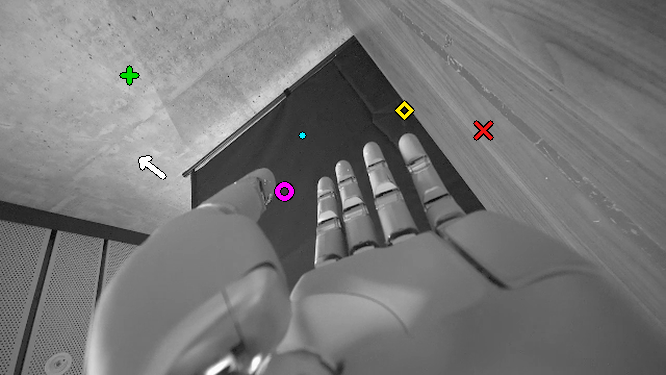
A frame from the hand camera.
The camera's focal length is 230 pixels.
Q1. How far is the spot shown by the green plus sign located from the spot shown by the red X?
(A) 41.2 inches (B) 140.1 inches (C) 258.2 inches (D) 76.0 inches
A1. (A) 41.2 inches

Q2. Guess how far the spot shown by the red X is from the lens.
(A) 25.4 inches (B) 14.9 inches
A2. (B) 14.9 inches

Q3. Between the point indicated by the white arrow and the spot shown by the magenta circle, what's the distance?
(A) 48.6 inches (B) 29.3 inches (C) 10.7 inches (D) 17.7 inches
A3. (B) 29.3 inches

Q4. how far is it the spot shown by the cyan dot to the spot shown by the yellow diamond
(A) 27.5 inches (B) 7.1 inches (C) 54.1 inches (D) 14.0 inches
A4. (D) 14.0 inches

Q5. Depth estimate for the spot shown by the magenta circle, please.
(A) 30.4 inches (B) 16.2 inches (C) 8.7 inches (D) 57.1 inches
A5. (A) 30.4 inches

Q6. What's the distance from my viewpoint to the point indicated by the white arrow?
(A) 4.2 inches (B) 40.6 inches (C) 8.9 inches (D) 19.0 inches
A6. (B) 40.6 inches

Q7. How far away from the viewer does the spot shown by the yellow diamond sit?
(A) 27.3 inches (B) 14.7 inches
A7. (A) 27.3 inches

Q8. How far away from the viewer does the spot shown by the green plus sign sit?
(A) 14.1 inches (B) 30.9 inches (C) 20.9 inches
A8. (B) 30.9 inches

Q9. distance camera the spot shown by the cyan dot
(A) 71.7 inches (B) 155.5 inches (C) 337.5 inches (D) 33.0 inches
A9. (D) 33.0 inches

